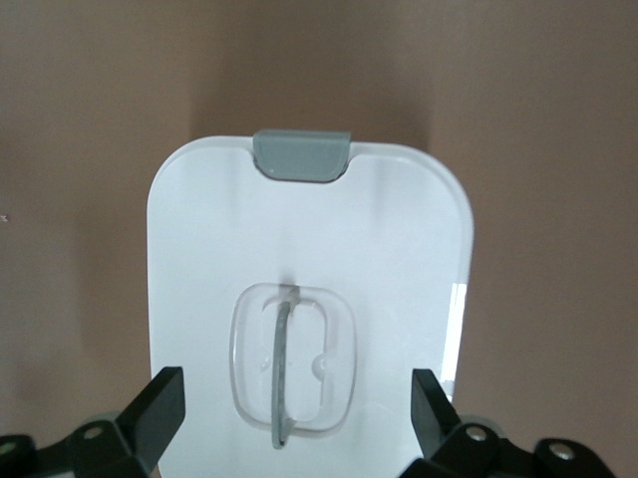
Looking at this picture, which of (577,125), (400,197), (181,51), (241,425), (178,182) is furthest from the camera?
(181,51)

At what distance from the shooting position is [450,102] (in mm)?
382

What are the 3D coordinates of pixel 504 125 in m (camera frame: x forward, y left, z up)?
(0.379, -0.180, 0.116)

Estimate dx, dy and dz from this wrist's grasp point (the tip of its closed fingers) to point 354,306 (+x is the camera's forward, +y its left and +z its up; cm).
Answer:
(11.3, -3.3, 1.7)

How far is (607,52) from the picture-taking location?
0.354m

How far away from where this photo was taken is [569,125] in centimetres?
37.0

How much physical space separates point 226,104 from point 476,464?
0.407 m

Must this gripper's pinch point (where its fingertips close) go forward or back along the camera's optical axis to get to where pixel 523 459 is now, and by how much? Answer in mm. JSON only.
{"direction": "back", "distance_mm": 64}

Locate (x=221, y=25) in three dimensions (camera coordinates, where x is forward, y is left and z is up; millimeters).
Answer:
(401, 105, 228)

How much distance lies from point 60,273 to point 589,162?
614mm

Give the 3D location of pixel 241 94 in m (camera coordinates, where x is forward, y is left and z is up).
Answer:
(0.411, 0.086, 0.159)

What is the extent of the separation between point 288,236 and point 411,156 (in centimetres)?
9.8

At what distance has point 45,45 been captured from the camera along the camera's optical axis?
433 millimetres

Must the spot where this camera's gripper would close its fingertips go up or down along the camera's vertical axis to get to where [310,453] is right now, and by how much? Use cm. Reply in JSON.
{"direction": "down", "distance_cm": 11.1}

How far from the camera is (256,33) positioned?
0.397 metres

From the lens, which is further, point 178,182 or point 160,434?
point 178,182

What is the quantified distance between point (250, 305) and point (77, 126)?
1.089 ft

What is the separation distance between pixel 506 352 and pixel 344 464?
0.221m

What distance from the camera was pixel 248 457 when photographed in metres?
0.330

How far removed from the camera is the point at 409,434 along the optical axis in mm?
293

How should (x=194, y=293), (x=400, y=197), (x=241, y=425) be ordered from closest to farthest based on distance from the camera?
1. (x=400, y=197)
2. (x=194, y=293)
3. (x=241, y=425)

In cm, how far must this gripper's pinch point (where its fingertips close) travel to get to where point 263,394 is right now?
16.6

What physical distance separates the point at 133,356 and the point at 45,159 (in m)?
0.263

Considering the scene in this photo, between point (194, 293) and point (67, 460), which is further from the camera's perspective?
point (194, 293)

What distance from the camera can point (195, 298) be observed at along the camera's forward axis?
29.6 cm

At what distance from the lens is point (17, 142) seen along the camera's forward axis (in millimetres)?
461

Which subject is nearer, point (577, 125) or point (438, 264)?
point (438, 264)
